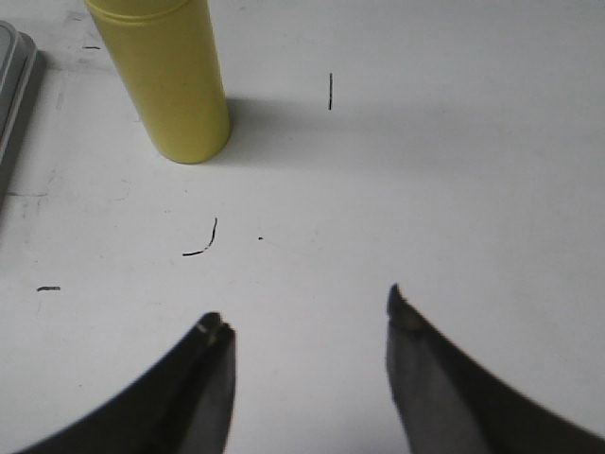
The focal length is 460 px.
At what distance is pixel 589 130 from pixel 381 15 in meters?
0.204

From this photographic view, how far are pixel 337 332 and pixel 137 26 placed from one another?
0.217 meters

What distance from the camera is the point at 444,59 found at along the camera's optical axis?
0.413 metres

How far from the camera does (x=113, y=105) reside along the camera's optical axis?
1.251 ft

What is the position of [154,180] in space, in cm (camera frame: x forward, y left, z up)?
(35.5, 11.0, 2.7)

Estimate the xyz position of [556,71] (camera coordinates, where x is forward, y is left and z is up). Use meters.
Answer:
(0.410, -0.224, 0.126)

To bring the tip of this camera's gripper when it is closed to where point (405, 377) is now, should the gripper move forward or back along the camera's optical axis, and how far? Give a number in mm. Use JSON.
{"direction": "back", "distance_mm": 36}

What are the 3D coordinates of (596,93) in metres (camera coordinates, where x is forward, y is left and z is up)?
(0.402, -0.253, 0.105)

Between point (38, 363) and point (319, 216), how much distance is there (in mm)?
209

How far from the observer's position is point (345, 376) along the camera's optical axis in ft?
0.983

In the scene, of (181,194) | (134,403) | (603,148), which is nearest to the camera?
(134,403)

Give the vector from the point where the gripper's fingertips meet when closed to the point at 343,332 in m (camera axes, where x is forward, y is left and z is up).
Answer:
(0.195, -0.026, -0.046)

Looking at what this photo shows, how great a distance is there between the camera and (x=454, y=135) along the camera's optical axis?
37.9 cm

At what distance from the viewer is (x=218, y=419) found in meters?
0.069

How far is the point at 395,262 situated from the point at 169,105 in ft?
0.610

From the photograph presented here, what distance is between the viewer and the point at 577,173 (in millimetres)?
367

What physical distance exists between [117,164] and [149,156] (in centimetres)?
2.4

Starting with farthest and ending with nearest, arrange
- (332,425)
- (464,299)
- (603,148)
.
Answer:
1. (603,148)
2. (464,299)
3. (332,425)

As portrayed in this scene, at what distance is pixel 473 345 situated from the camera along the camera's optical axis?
309mm

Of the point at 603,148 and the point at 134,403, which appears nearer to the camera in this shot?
the point at 134,403

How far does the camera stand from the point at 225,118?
0.350m

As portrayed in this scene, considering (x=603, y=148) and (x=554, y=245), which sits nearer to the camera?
(x=554, y=245)

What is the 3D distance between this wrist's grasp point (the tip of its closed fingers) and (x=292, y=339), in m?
0.198

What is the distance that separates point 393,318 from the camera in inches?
3.97

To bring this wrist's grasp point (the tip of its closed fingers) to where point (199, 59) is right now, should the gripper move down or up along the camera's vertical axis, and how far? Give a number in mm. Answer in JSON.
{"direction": "up", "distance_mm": 123}

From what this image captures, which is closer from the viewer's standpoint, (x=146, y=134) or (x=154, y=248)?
(x=154, y=248)
